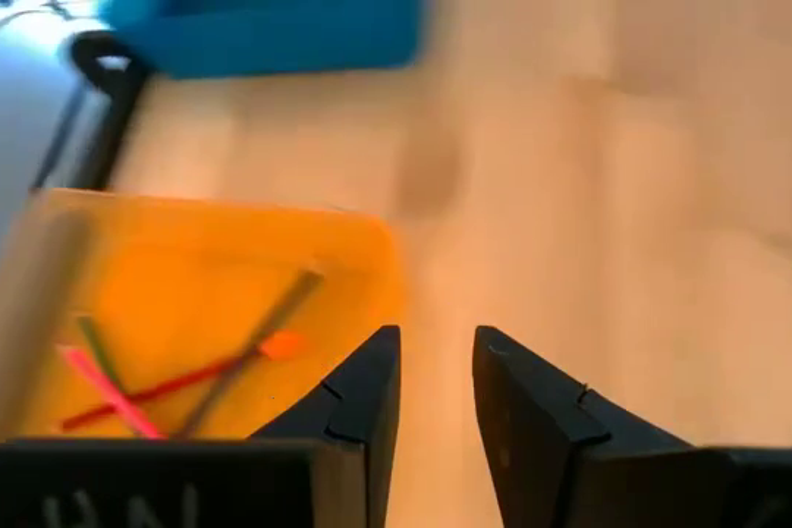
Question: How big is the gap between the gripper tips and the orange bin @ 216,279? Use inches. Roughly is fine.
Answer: Roughly 10 inches.

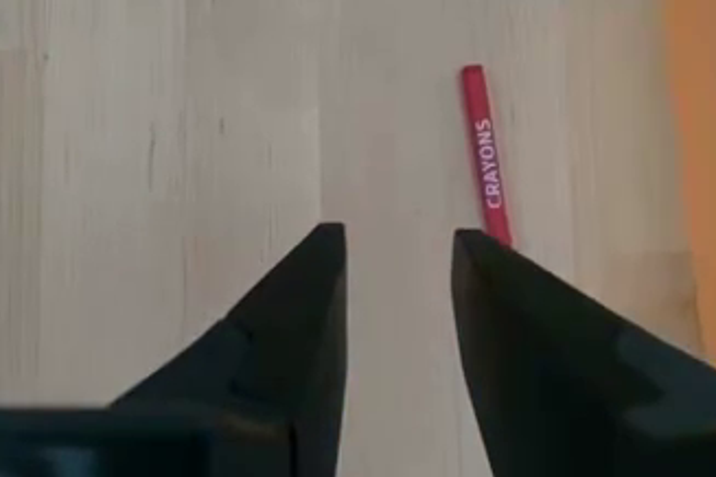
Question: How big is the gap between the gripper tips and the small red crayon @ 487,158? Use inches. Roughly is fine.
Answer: Roughly 6 inches.

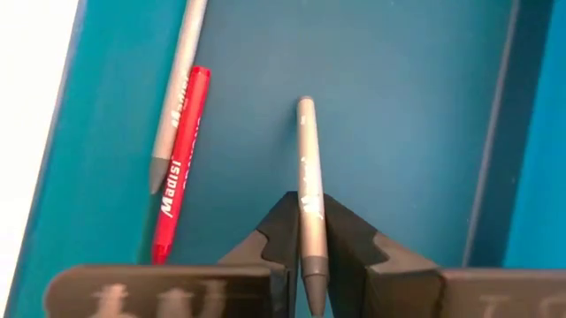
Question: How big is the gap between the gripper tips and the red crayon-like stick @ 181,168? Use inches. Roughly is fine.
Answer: Roughly 2 inches.

